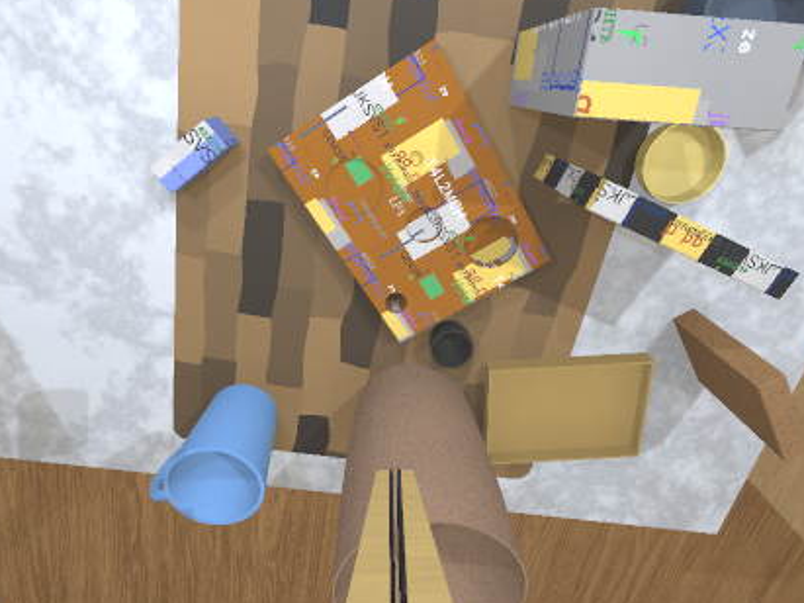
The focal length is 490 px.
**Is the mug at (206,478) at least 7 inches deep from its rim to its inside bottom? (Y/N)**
N.

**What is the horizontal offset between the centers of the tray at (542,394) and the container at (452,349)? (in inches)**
6

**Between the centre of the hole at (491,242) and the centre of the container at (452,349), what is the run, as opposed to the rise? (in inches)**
4

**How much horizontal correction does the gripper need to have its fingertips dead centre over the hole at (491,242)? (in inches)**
4

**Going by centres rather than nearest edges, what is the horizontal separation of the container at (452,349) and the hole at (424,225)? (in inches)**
5

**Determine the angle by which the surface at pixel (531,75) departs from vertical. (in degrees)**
0

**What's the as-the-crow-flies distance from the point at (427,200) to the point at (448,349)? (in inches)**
6

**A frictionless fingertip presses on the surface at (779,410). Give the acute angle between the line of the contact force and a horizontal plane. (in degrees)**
89

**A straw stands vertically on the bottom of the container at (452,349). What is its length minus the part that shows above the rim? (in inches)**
1

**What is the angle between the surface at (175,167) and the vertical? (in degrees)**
90

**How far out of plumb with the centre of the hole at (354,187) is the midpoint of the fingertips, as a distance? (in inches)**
1

